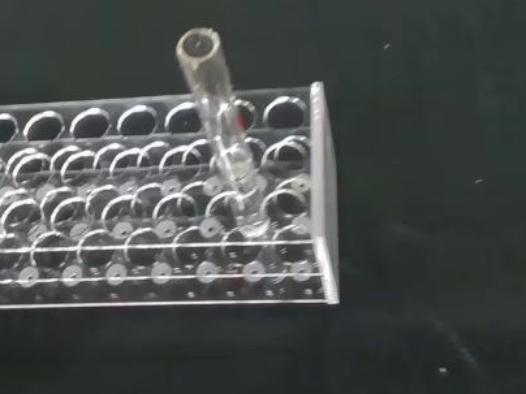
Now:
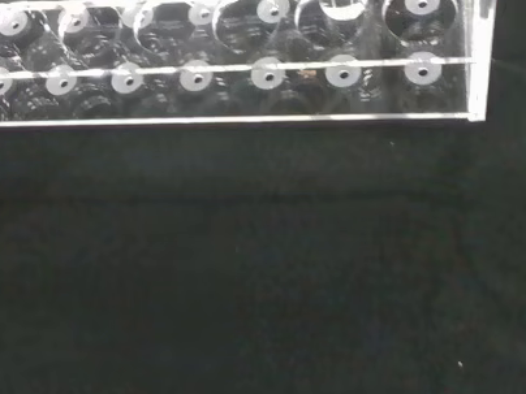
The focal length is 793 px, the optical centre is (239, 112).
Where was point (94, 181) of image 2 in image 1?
[97, 345]
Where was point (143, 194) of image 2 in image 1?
[129, 354]
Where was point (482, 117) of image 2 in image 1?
[336, 302]
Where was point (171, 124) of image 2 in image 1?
[146, 305]
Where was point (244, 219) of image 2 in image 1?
[193, 369]
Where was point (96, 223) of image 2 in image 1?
[99, 374]
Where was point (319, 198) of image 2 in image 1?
[240, 355]
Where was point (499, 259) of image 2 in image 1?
[345, 392]
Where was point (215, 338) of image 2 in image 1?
out of view
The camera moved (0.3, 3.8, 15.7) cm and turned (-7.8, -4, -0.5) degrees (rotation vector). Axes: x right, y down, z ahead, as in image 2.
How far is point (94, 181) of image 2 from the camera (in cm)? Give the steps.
Match in image 1: (97, 345)
Lens distortion: small
Without the rotation = (97, 345) rotated by (7.8, 4, 0.5) degrees = (155, 229)
Disparity in x = 155 - 94 = 61 px
Pixels from centre = 155 - 239 = -84 px
Depth = (focal length × move right - pixels from centre × move ahead) / disparity = (793 × 0.3 - (-84) × 15.7) / 61 = (237.9 - (-1318.8)) / 61 = 1556.7 / 61 = 25.5 cm
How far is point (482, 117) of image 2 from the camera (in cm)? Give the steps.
Match in image 1: (336, 302)
Lens distortion: small
Without the rotation = (336, 302) rotated by (7.8, 4, 0.5) degrees = (389, 193)
Disparity in x = 389 - 482 = -93 px
Pixels from centre = 389 - 239 = 150 px
Depth = (focal length × move right - pixels from centre × move ahead) / disparity = (793 × 0.3 - 150 × 15.7) / (-93) = (237.9 - 2355) / (-93) = -2117.1 / (-93) = 22.8 cm
